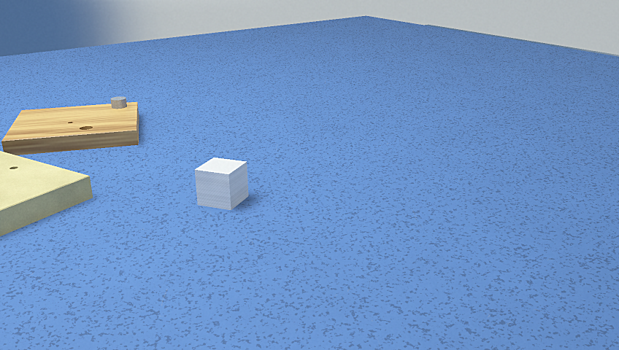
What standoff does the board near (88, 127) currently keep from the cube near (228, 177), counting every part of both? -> approximately 122 millimeters
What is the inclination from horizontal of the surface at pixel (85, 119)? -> approximately 0 degrees
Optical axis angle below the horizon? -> approximately 21 degrees
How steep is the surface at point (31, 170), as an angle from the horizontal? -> approximately 0 degrees
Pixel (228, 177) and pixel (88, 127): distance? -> approximately 188 millimeters
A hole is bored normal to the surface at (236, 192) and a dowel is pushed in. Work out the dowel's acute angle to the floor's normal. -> approximately 90 degrees
